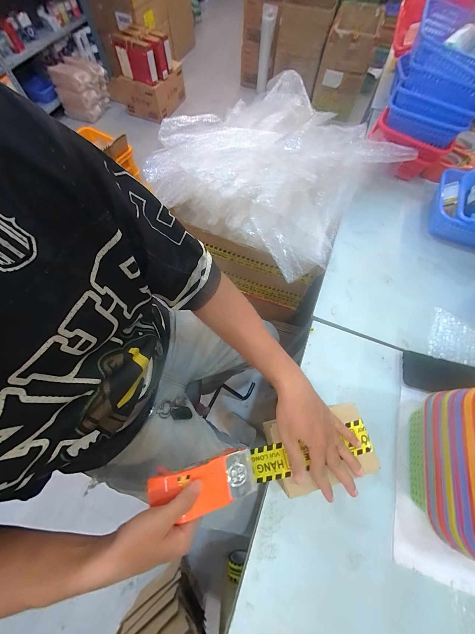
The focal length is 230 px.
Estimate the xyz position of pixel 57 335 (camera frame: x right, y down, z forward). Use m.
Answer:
(-0.167, 0.017, 0.216)

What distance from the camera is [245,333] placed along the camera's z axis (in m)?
0.348

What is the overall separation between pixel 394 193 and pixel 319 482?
88.1 centimetres

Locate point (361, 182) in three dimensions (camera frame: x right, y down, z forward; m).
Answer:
(0.403, -0.438, 0.741)

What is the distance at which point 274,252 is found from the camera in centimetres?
60.5

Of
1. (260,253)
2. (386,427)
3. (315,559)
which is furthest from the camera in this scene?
(260,253)

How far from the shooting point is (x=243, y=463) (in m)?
0.351

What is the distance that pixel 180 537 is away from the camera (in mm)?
290

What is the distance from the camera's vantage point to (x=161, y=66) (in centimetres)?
173.6

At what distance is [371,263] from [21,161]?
2.298 feet

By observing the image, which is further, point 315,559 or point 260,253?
point 260,253

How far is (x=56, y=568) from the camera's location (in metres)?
0.261

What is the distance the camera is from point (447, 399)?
38.2 cm

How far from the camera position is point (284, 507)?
0.424 metres

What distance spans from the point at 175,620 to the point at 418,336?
941mm

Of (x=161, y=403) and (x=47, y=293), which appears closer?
(x=47, y=293)

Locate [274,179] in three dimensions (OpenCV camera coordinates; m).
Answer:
(0.095, -0.347, 0.576)

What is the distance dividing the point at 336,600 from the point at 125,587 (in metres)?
1.035

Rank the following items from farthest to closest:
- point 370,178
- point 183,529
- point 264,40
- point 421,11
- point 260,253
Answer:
point 264,40
point 421,11
point 370,178
point 260,253
point 183,529

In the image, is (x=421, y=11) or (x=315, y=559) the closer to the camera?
(x=315, y=559)

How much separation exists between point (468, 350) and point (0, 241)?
2.096 feet

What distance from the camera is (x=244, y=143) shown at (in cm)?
56.9

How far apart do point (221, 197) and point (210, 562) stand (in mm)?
1321
